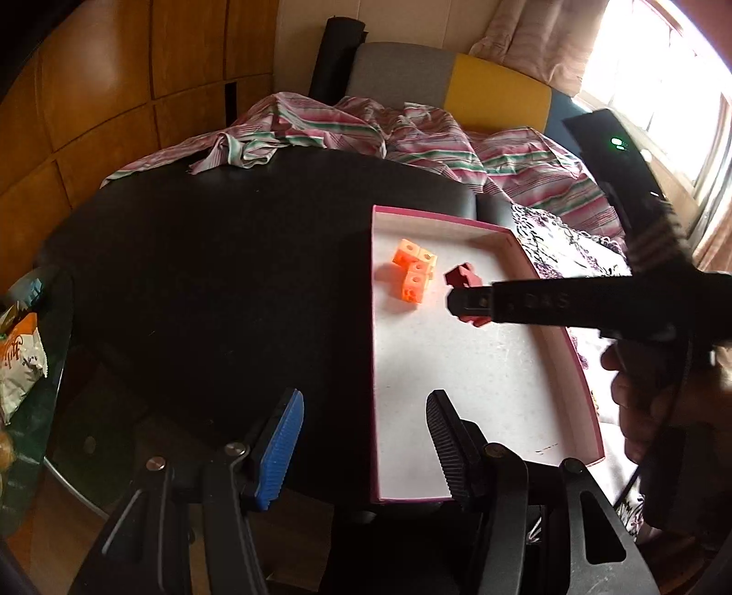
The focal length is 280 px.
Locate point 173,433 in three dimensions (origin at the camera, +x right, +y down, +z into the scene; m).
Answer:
(-0.138, 0.083, 0.158)

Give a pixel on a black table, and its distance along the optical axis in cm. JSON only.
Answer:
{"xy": [206, 275], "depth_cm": 25.6}

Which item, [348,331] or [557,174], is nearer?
[348,331]

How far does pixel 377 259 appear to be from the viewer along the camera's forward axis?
286 mm

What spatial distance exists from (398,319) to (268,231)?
191mm

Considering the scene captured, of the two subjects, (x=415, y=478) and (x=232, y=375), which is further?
(x=232, y=375)

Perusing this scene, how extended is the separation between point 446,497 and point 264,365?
0.524ft

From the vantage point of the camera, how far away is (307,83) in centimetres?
94.4

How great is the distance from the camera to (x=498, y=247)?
1.080 ft

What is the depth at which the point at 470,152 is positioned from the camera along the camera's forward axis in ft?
1.96

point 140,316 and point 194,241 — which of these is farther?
point 194,241

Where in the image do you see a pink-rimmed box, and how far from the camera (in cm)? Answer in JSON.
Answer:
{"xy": [458, 223], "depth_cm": 31.2}

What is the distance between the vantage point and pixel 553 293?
0.10 m

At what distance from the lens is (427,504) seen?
0.495 feet

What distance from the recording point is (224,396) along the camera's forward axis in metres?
0.18

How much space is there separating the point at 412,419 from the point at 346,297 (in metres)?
0.13

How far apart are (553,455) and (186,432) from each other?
0.924 ft

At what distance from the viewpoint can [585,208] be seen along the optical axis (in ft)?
1.71

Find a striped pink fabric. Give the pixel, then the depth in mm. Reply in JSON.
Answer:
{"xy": [366, 133], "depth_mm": 541}

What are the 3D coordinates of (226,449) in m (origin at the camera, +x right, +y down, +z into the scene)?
(-0.042, 0.039, 0.072)
